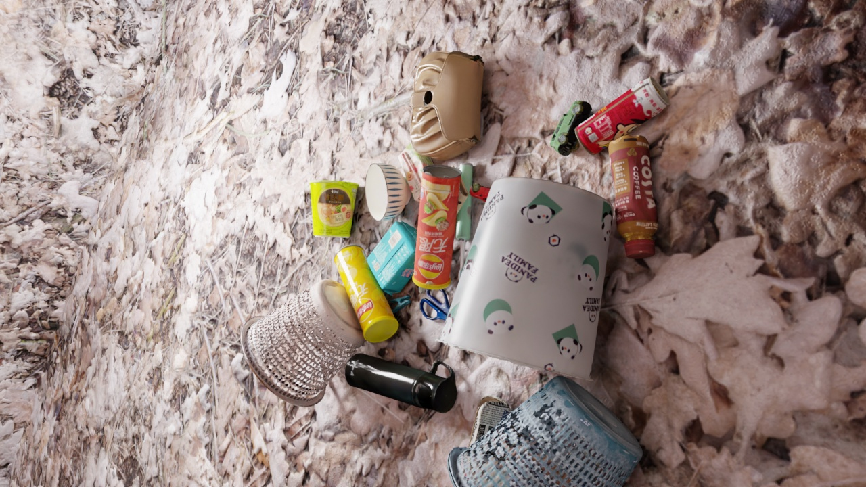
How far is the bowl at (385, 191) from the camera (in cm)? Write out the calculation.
Opposite edges: (386, 164), (386, 219)
Actual size across the view ≈ 11.3 cm
Size in the image = 219 - 164 = 55 px
Focal length ≈ 620 px
Distance from the camera = focal length × actual size / size in the image = 620 × 11.3 / 55 = 127.4 cm
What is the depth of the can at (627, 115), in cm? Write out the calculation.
Opposite edges: (579, 143), (663, 89)
Actual size across the view ≈ 14.9 cm
Size in the image = √((663 - 579)² + (143 - 89)²) = 100 px
Distance from the camera = focal length × actual size / size in the image = 620 × 14.9 / 100 = 92.4 cm
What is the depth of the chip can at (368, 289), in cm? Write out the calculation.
Opposite edges: (347, 246), (385, 340)
Actual size across the view ≈ 20.6 cm
Size in the image = √((385 - 347)² + (340 - 246)²) = 101 px
Distance from the camera = focal length × actual size / size in the image = 620 × 20.6 / 101 = 126.5 cm
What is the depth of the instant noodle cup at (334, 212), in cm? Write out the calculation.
Opposite edges: (334, 180), (334, 237)
Actual size across the view ≈ 12.5 cm
Size in the image = 237 - 180 = 57 px
Distance from the camera = focal length × actual size / size in the image = 620 × 12.5 / 57 = 136.0 cm
